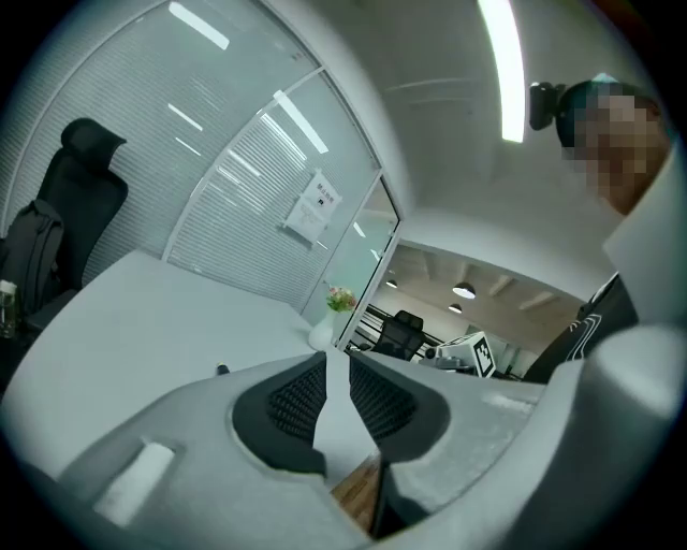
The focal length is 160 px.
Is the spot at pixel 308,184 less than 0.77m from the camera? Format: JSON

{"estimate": false}

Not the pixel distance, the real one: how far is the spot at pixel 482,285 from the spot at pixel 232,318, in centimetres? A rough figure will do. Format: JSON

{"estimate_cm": 716}

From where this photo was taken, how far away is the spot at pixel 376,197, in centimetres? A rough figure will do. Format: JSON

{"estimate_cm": 178}

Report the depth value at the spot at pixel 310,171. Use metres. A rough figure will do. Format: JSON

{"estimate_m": 1.05}

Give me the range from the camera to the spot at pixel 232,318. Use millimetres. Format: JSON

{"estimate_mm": 570}

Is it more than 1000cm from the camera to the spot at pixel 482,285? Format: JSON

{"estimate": false}

